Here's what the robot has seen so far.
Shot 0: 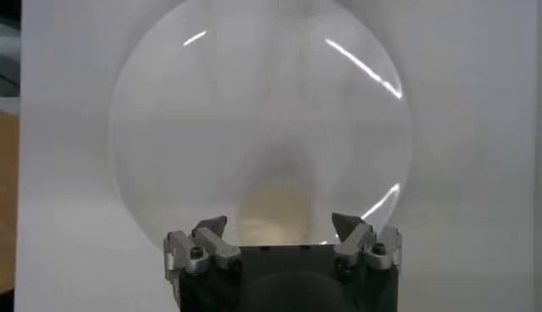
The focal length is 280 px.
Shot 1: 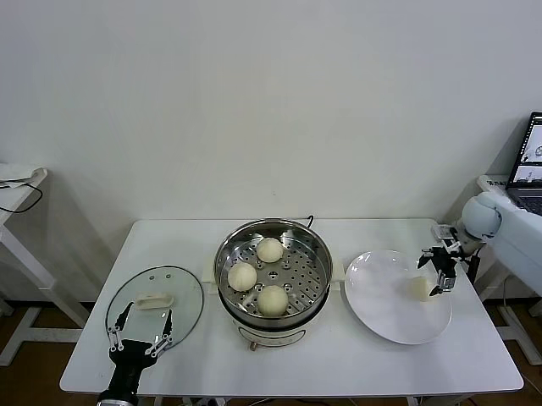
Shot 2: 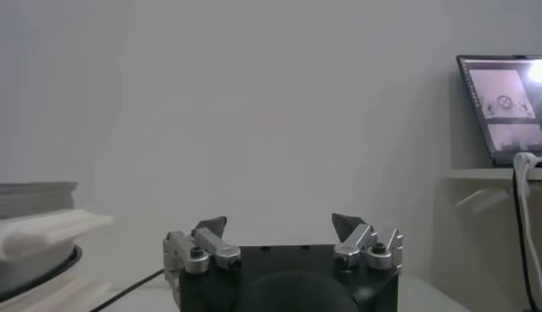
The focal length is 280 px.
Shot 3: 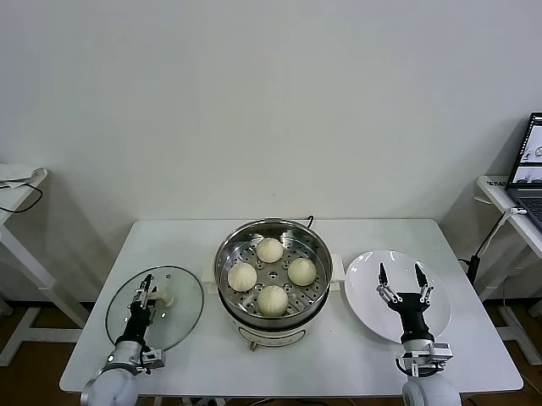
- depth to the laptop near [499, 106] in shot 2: 57.6cm
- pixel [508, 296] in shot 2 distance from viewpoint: 61.0cm
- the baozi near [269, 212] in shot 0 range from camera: 31.4cm
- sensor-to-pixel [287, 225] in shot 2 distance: 59.3cm
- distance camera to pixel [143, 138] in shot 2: 57.7cm
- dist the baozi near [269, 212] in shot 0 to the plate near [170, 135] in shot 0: 13.8cm
